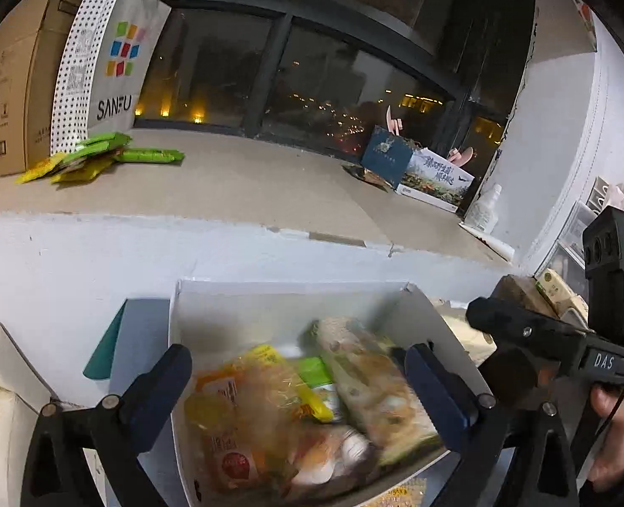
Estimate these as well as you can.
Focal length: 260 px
Q: Figure out whether the surface at (203,161) or the surface at (195,80) is nearer the camera.
A: surface at (203,161)
Q: How far does the camera sit from the surface at (195,106), in centimeters? Digits only.
A: 62.5
Q: Which is nearer to us in this shot, the surface at (102,310) or the surface at (305,65)?
A: surface at (102,310)
Q: What's the distance to the surface at (368,175) from the camera position, in centimeters? Digits only.
A: 62.4
Q: what depth is the surface at (308,162) at
In centimeters, please. Digits only.
A: 64.3
Q: How far is it from the surface at (305,65) over to the surface at (368,175), in centimeters? Digits only.
A: 40.6
